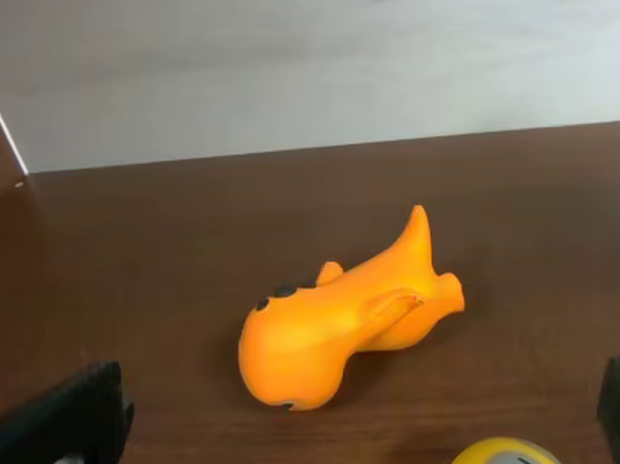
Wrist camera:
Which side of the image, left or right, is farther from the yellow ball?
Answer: left
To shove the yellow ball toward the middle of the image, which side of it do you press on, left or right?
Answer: right
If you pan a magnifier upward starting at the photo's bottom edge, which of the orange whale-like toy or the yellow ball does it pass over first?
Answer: the yellow ball
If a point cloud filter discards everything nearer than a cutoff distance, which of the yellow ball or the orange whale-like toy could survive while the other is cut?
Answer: the orange whale-like toy
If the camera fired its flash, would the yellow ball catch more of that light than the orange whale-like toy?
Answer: yes
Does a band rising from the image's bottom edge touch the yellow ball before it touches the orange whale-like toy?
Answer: yes
